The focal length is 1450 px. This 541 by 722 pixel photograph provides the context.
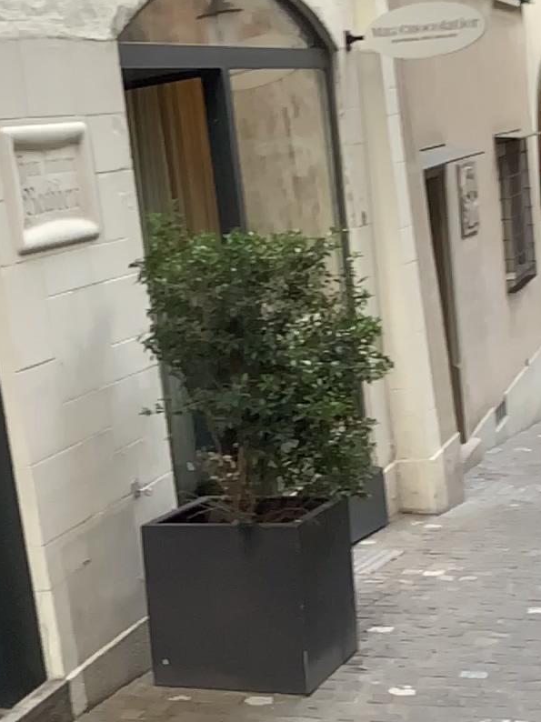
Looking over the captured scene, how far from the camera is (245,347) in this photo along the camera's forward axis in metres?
4.93

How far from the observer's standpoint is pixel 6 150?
478 centimetres

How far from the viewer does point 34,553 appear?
473 cm

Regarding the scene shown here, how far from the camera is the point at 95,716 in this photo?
15.7 feet
